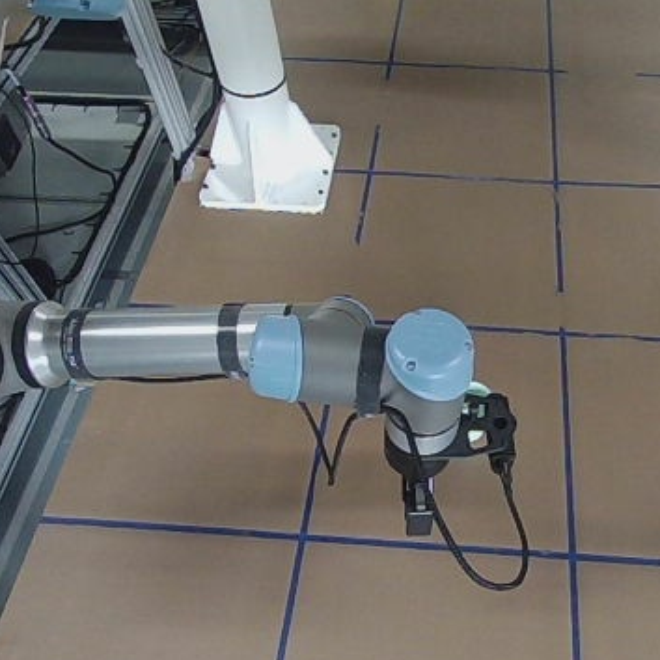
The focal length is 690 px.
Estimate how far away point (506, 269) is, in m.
1.324
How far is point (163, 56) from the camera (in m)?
1.282
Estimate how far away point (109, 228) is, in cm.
241.2
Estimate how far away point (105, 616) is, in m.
0.959
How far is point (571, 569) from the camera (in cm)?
99.7
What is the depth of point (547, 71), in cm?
169.9
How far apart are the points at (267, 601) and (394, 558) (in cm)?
18.7
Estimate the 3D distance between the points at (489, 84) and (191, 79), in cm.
70.3
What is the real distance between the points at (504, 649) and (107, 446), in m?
0.690
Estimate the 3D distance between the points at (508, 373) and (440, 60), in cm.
93.6
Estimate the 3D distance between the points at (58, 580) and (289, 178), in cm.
84.9
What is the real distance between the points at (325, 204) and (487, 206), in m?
0.335
